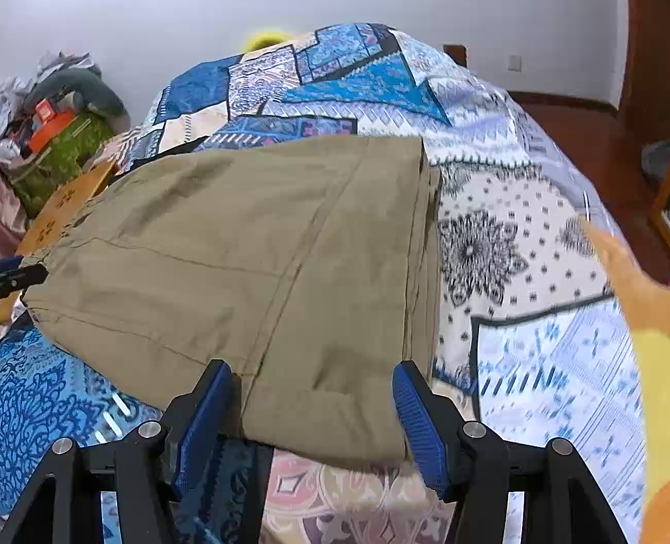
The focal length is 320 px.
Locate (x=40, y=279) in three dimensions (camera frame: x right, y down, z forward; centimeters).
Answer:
(-24.0, 0.1, 17.7)

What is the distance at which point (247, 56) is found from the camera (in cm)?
66.3

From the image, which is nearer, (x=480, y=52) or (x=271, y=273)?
(x=271, y=273)

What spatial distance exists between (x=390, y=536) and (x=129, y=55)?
1874mm

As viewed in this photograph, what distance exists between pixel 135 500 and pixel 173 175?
0.841ft

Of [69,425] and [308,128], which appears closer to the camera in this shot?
[69,425]

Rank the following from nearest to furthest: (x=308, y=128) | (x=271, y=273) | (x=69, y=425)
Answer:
(x=69, y=425)
(x=271, y=273)
(x=308, y=128)

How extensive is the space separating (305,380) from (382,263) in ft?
0.297

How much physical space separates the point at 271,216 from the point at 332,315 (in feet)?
0.299

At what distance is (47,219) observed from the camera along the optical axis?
0.612 m

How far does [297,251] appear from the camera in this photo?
0.598 feet

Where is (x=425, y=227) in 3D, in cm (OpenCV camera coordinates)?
(7.0, -3.5, 23.8)

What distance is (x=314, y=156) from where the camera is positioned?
0.308 m

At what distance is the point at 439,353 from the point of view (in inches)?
7.56

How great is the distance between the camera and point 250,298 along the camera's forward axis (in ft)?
0.497

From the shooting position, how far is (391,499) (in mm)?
100

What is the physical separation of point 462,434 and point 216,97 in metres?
0.768

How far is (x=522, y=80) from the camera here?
1303 millimetres

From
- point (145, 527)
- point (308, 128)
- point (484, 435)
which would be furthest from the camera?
point (308, 128)

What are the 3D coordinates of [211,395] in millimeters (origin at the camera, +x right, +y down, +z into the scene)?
(-37, 37, 86)

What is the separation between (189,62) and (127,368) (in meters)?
1.643

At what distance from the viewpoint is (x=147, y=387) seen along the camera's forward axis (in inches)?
4.35

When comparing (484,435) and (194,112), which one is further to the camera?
(194,112)
